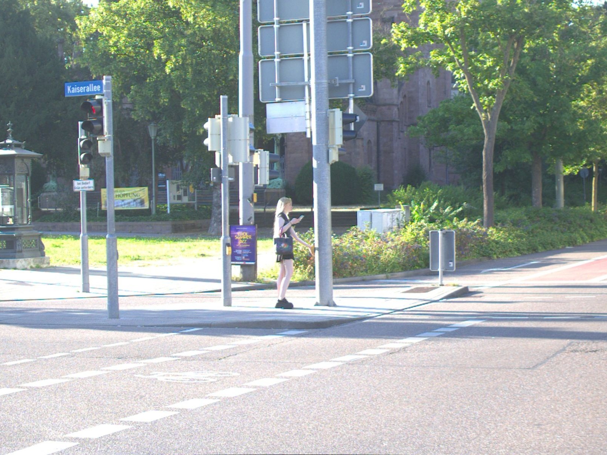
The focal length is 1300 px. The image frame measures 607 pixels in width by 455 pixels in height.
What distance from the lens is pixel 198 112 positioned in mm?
53199

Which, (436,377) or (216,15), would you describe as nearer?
(436,377)

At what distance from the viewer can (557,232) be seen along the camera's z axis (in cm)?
4557

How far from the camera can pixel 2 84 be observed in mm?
62510

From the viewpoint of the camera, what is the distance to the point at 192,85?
51200 mm

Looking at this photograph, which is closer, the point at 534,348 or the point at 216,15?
the point at 534,348

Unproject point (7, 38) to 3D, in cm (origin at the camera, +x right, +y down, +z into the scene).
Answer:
(-1475, -933, 6460)

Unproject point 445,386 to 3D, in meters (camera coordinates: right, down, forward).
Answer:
(1.21, 1.35, 11.13)

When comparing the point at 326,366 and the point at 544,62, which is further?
the point at 544,62

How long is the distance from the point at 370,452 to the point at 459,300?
14.7 meters

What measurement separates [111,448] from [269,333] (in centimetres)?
845

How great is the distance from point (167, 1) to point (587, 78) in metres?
17.6

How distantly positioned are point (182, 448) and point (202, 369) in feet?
14.2

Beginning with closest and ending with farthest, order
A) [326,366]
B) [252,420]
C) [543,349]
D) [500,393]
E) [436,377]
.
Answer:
[252,420] < [500,393] < [436,377] < [326,366] < [543,349]

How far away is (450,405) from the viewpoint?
10.2 meters

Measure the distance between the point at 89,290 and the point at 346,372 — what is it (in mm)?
15545

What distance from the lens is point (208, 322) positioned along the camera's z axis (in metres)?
18.0

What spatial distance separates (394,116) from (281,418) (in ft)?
232

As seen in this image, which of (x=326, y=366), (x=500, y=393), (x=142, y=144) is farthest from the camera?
(x=142, y=144)

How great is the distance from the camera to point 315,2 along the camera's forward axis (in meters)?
21.4

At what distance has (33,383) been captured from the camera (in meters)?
11.6

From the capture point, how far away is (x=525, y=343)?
14862mm

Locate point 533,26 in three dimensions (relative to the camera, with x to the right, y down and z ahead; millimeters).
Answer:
(7094, -6136, 40033)
